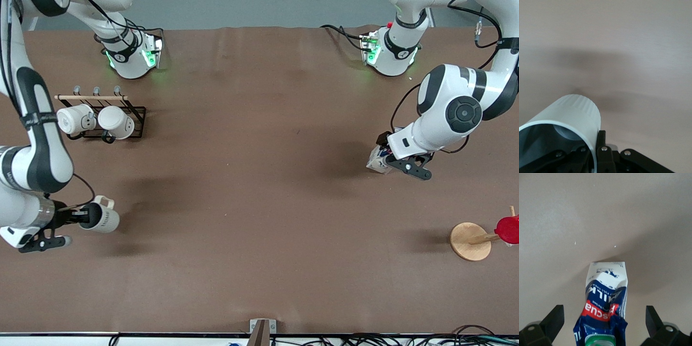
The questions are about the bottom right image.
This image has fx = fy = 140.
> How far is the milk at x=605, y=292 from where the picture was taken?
0.19 metres
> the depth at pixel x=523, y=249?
0.30 metres
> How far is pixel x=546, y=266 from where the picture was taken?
0.31 metres
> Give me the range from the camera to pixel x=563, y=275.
0.32 metres
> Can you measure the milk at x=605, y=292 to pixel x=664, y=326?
0.10 metres
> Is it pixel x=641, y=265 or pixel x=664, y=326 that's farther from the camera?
pixel x=641, y=265
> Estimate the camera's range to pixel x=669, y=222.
0.28 metres
